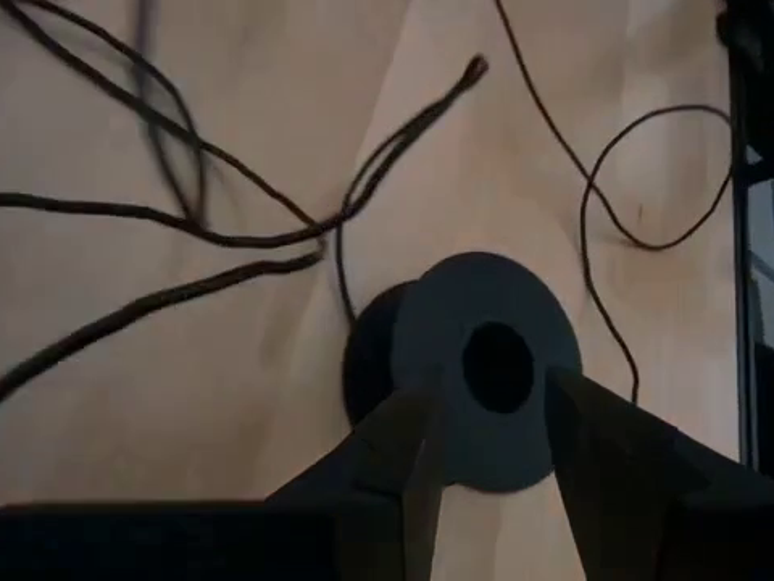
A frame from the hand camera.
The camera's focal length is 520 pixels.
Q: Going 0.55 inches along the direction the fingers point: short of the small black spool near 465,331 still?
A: Yes
